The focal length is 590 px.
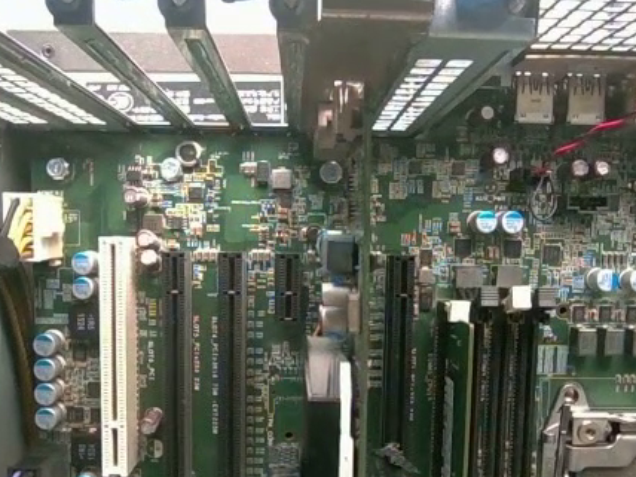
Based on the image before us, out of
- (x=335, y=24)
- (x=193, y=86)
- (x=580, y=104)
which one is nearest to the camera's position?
(x=335, y=24)

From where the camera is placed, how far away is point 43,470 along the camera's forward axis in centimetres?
19.6

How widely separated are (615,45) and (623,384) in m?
0.124

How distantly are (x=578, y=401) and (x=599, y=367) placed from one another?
15 millimetres

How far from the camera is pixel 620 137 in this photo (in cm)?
21.3

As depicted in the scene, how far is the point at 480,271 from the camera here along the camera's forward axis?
8.52 inches

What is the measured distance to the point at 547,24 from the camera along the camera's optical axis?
0.519 feet

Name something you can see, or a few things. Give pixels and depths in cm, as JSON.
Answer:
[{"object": "motherboard", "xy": [235, 201], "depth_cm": 21.7}]

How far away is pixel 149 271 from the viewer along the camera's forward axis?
0.213 meters

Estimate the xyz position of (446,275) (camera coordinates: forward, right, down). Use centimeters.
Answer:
(21.9, 4.8, 1.4)

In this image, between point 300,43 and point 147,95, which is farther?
point 147,95

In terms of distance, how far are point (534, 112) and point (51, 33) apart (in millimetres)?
155

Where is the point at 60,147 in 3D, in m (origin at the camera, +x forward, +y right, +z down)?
(0.215, -0.094, -0.033)

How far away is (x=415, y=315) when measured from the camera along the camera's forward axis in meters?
0.218

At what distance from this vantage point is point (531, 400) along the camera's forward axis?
0.217 meters

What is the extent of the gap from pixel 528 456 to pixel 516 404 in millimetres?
21

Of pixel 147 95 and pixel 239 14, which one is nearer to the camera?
pixel 239 14

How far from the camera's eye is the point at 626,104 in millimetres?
201
